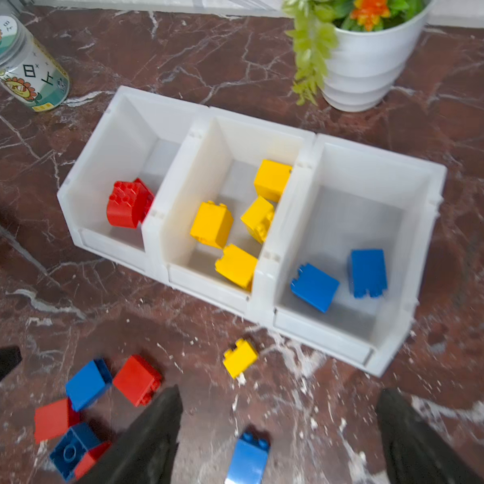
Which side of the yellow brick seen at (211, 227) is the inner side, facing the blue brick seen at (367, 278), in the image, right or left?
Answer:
Right
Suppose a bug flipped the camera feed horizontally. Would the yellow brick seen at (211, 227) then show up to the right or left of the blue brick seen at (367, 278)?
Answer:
Right
